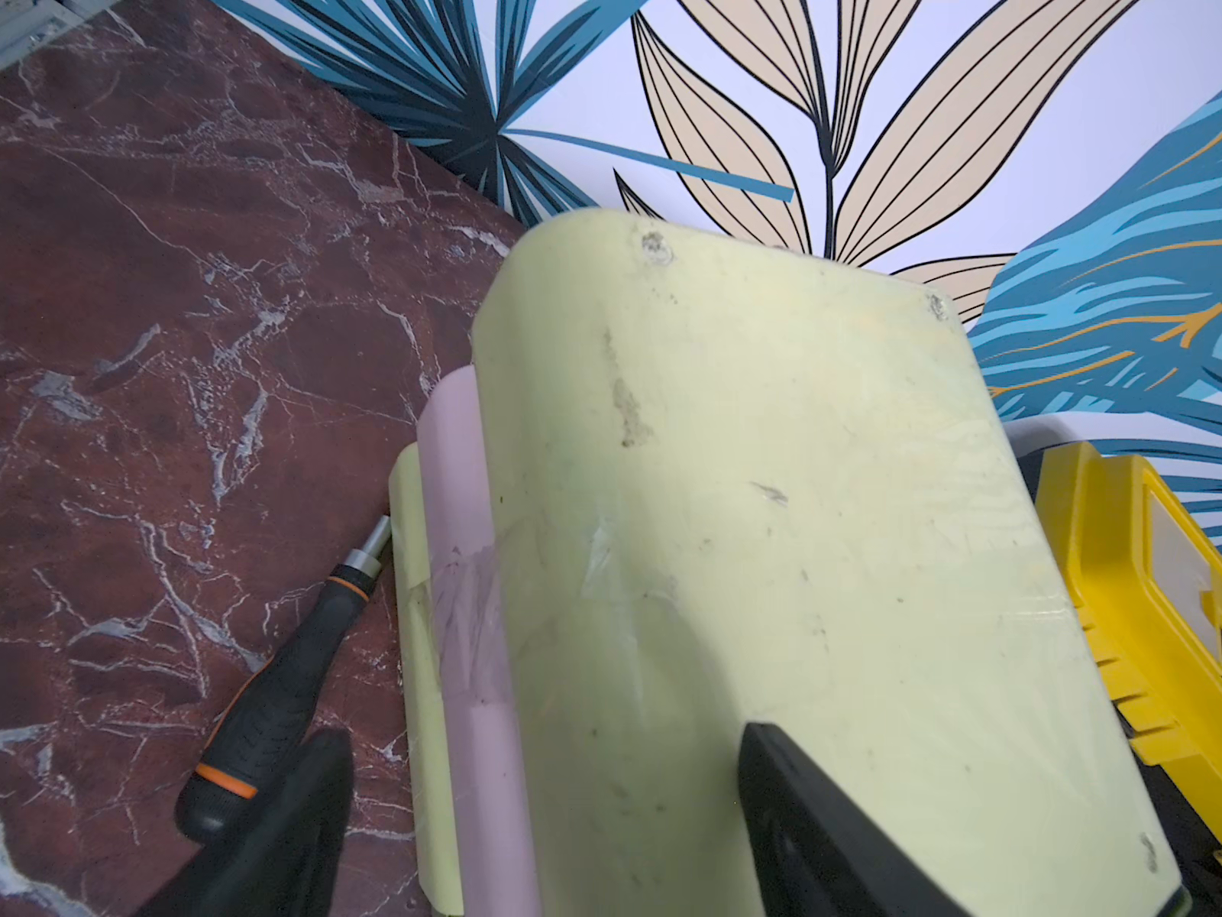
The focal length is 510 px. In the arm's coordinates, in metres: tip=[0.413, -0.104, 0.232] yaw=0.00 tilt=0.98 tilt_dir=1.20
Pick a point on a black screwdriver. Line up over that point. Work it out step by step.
Black screwdriver: pixel (286, 698)
Spot straight below the gripper: (513, 742)
Offset right in the image: about -0.033 m
Offset up in the image: about 0.008 m
Image right, in the arm's axes = (cos(yaw), sin(yaw)) = (cos(0.00), sin(0.00)) = (1.000, 0.000)
Image up, in the arm's axes = (-sin(yaw), cos(yaw)) = (0.000, 1.000)
Move = offset right * image right + offset up * image up = -0.033 * (1.000, 0.000) + 0.008 * (0.000, 1.000) = (-0.033, 0.008) m
Goal = tip + move = (0.413, -0.104) + (-0.033, 0.008) = (0.380, -0.096) m
Distance to move = sqrt((-0.033)^2 + 0.008^2) = 0.034 m
Lined up before the move (within 0.02 m)? 0.034 >= 0.02, so no
